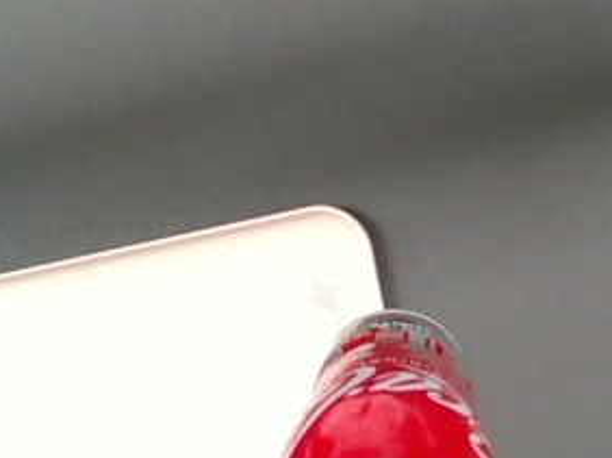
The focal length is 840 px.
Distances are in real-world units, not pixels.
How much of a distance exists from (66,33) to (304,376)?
0.279m

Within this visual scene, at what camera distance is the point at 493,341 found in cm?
52.0

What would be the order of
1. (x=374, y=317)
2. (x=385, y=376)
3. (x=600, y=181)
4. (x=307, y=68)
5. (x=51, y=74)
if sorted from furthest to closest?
(x=51, y=74) → (x=307, y=68) → (x=600, y=181) → (x=374, y=317) → (x=385, y=376)

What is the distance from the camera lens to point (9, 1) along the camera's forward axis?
601 mm

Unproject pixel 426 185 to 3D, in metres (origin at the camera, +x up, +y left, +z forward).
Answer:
(0.028, -0.078, 0.533)

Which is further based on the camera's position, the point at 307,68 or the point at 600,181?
the point at 307,68

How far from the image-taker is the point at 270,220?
0.554 m

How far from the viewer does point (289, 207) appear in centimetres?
55.3

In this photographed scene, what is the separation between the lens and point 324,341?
54.6 cm

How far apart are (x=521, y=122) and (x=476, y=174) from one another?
4.3 cm

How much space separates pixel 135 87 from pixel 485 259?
257 millimetres

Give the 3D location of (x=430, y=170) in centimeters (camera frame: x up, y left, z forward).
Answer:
(3.7, -8.0, 53.2)

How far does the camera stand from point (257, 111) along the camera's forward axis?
0.560m

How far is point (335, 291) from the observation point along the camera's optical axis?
1.788 feet

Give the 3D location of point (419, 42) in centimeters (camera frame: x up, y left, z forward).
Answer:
(11.9, -7.4, 53.6)

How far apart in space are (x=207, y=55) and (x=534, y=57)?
0.699ft

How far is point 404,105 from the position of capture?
1.763 ft

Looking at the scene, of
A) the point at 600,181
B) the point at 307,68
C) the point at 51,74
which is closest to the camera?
the point at 600,181

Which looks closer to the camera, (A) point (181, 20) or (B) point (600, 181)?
(B) point (600, 181)

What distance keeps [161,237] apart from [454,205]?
7.68 inches

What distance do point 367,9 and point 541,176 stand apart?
15.5cm

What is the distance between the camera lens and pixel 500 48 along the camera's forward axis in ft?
1.720
